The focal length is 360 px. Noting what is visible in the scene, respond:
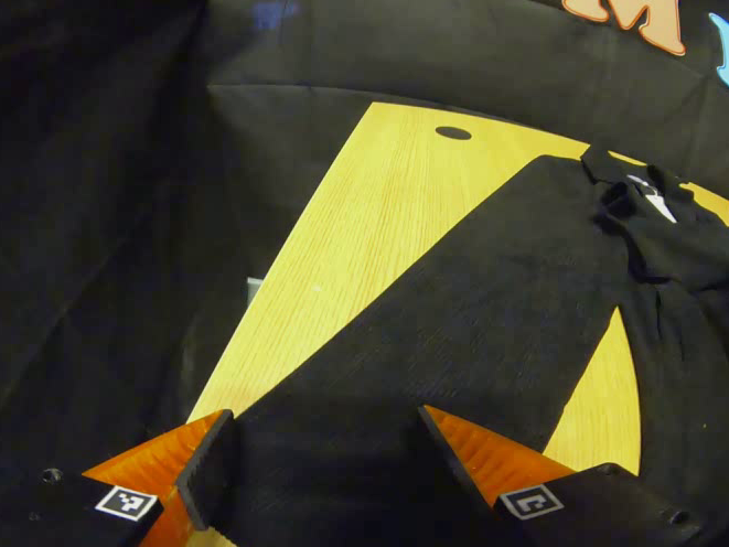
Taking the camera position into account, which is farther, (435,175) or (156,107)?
(156,107)

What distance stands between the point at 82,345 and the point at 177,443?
0.384 m

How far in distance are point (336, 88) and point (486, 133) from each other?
39.0cm

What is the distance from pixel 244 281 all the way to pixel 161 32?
0.768 metres

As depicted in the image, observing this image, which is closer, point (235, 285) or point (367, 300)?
point (367, 300)

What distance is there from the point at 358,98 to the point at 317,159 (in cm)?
20.0

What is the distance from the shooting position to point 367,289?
0.655 ft

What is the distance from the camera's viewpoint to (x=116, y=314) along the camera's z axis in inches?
16.15

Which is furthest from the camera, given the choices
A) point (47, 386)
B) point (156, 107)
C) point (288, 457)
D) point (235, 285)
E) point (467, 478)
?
point (235, 285)

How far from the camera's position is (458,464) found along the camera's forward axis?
0.093 meters

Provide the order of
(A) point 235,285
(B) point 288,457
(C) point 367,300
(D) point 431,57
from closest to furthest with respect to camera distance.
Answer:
1. (B) point 288,457
2. (C) point 367,300
3. (D) point 431,57
4. (A) point 235,285

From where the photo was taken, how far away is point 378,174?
319 millimetres

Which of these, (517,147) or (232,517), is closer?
(232,517)

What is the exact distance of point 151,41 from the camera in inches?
13.99

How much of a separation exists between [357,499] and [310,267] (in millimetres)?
148

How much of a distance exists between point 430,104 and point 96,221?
687 mm

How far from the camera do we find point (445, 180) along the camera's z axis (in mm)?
322

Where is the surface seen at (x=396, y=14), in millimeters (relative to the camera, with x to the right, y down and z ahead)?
(87, -614, 540)

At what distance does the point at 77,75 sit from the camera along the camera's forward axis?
24.2 cm

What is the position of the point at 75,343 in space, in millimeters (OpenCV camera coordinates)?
(-361, 104, 321)

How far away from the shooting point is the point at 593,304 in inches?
8.06

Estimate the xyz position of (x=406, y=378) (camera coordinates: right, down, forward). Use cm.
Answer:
(2.0, 5.5, 15.5)

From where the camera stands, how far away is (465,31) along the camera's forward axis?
539 millimetres
